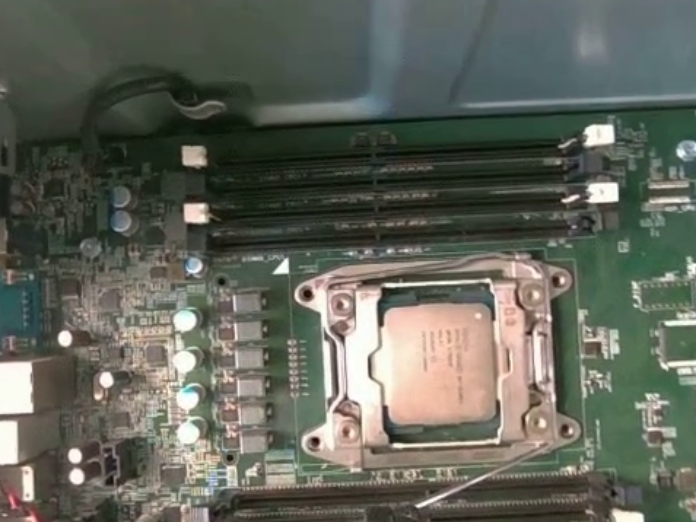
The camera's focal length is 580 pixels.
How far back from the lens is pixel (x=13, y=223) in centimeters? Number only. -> 20.3
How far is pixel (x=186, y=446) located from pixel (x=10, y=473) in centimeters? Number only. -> 6.0
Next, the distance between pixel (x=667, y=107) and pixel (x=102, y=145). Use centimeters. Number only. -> 21.7
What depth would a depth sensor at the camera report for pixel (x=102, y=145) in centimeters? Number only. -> 22.4
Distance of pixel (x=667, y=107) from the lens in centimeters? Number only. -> 22.0
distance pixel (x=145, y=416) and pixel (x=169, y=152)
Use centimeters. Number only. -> 10.1
